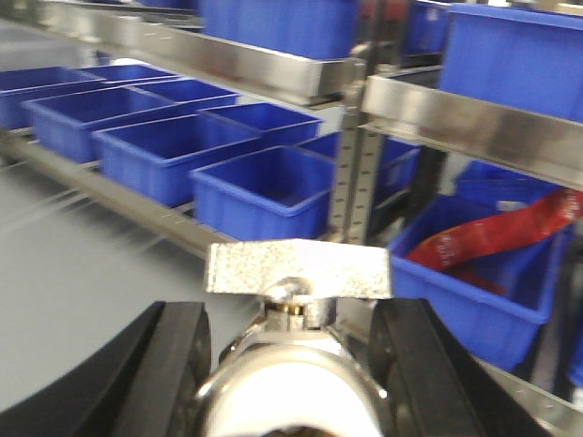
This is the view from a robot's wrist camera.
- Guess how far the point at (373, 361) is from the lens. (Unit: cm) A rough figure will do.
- Approximately 11 cm.
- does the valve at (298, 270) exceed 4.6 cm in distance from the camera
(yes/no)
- Yes.
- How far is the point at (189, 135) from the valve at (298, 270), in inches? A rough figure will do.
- Approximately 69 in.
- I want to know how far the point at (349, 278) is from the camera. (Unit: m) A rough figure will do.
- Approximately 0.10 m.
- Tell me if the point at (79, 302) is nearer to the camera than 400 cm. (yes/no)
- Yes.
